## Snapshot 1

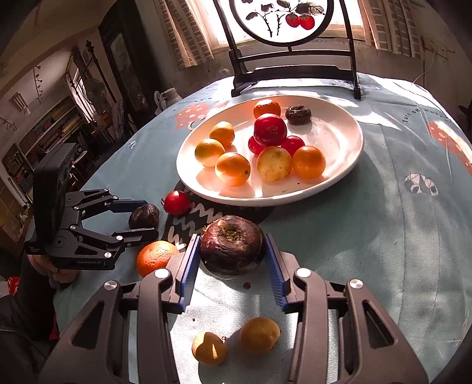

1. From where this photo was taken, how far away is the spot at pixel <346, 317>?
52 mm
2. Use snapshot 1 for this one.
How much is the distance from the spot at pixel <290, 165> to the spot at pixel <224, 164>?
68 mm
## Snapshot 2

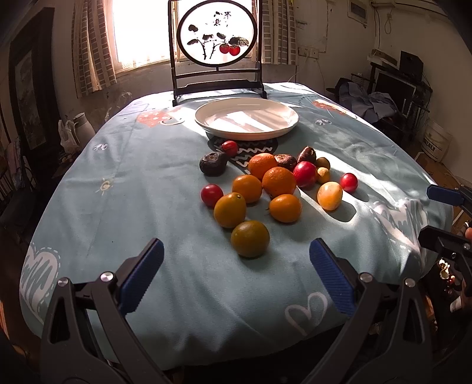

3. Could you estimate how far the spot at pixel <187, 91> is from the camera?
623 mm
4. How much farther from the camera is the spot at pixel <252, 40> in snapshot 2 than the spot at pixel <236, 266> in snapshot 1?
413 mm
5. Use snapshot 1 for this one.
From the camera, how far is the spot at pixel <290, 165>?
178 mm
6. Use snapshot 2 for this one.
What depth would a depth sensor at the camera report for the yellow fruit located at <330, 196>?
214 mm
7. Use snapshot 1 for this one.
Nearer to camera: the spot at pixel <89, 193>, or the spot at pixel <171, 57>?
the spot at pixel <89, 193>
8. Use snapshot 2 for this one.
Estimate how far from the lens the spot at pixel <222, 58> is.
568 mm
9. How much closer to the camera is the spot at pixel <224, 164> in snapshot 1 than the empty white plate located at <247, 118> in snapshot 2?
261 mm
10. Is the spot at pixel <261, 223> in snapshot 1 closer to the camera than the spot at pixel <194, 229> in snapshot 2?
yes
